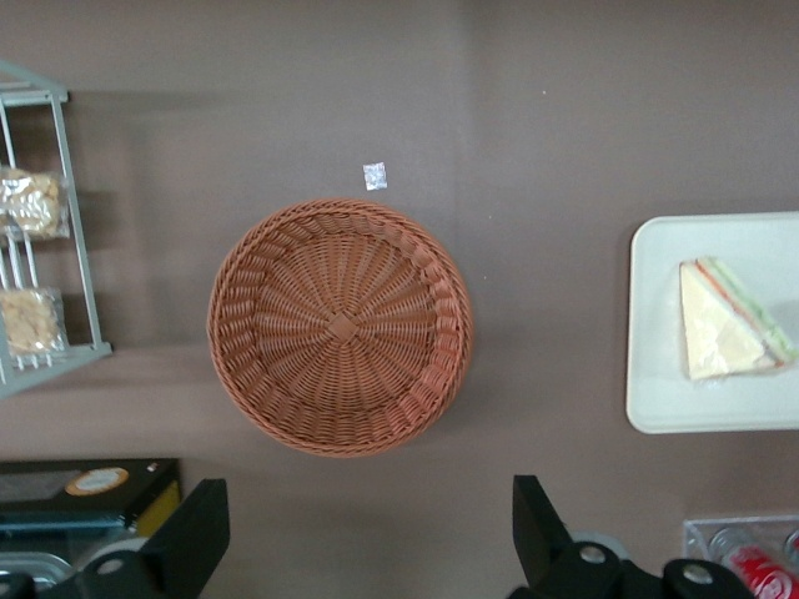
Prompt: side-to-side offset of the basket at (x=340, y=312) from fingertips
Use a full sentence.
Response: Laterally, the basket lies away from the gripper tips by 60 millimeters to the left.

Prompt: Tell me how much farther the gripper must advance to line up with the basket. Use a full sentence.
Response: Measured along the approach axis, the fingertips are short of the basket by 415 millimeters.

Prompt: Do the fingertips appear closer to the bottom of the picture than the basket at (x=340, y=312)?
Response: Yes.

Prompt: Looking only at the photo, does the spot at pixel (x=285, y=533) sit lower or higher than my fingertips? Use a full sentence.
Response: The spot at pixel (x=285, y=533) is lower in the photo.

